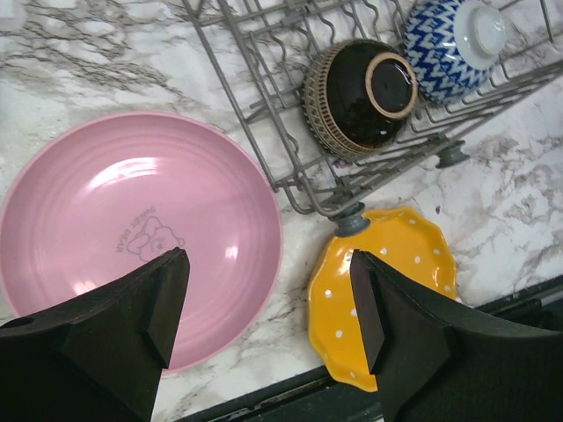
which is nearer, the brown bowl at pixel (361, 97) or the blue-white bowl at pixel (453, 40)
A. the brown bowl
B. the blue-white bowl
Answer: A.
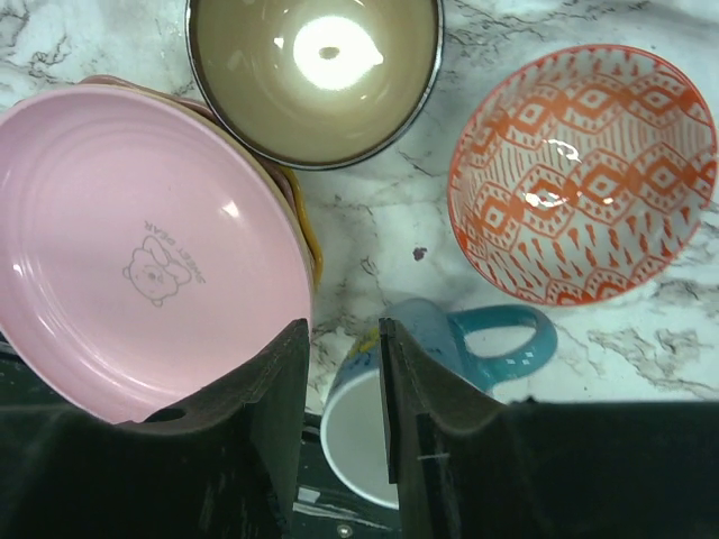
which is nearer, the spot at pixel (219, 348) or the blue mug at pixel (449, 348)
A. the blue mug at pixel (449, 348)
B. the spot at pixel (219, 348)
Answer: A.
